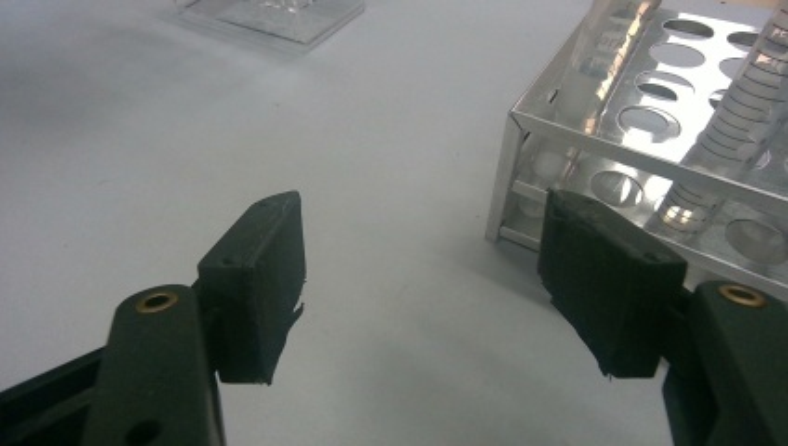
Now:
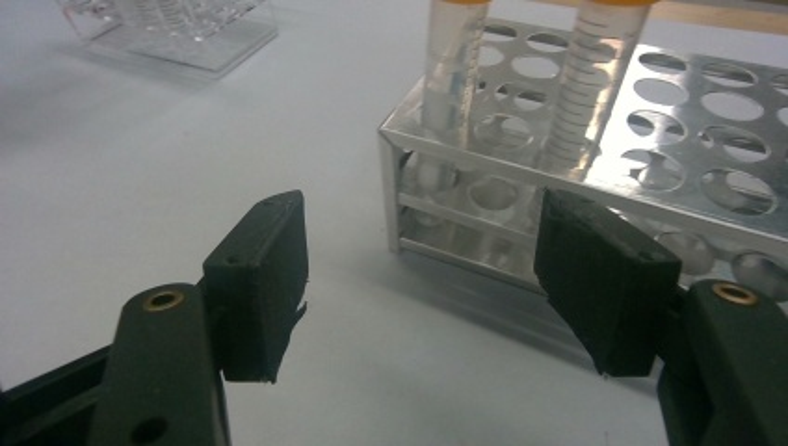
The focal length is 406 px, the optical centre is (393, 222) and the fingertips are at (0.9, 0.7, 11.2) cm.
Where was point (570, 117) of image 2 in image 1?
[744, 111]
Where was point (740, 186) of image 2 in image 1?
out of view
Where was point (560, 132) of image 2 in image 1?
[725, 127]
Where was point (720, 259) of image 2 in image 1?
out of view
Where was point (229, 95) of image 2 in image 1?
[319, 68]
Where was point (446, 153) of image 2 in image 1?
[577, 140]
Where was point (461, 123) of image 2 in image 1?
[601, 110]
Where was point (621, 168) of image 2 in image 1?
out of view
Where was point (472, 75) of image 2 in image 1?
[623, 61]
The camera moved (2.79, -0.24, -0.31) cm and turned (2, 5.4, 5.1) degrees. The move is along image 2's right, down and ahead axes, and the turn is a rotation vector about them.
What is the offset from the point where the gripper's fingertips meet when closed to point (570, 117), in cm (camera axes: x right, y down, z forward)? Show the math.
Match in image 1: (744, 111)
Lens distortion: small
Corrected for the turn = (744, 111) rotated by (-2, -5.4, -5.1) degrees = (670, 107)
Parallax in x = 670 − 570 = 100 px
Pixels from centre = 670 − 393 = 277 px
Depth = (focal length × move right − pixels from centre × move ahead) ÷ parallax = (406 × 2.79 − 277 × (-0.31)) ÷ 100 = (1132.74 − (-85.87)) ÷ 100 = 1218.61 ÷ 100 = 12.2 cm
Right of the camera = (x − centre x) × depth ÷ focal length = (570 − 393) × 12.2 ÷ 406 = 5.3 cm
Down from the camera = (y − centre y) × depth ÷ focal length = (117 − 222) × 12.2 ÷ 406 = -3.2 cm
From the fingertips = (right, down, depth) − fingertips = (5.3, -3.2, 12.2) − (0.9, 0.7, 11.2) = (4.4, -3.9, 1.0) cm
Would the fingertips close on that exact spot? no
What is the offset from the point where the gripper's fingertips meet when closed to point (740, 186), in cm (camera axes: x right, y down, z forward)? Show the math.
Match in image 1: out of view, so can't triangulate
Depth by eye ≈ 11.9 cm
Right of the camera = (x − centre x) × depth ÷ focal length = (740 − 393) × 11.9 ÷ 406 = 10.2 cm
Down from the camera = (y − centre y) × depth ÷ focal length = (186 − 222) × 11.9 ÷ 406 = -1.1 cm
From the fingertips = (right, down, depth) − fingertips = (10.2, -1.1, 11.9) − (0.9, 0.7, 11.2) = (9.3, -1.8, 0.7) cm
Would the fingertips close on that exact spot? no
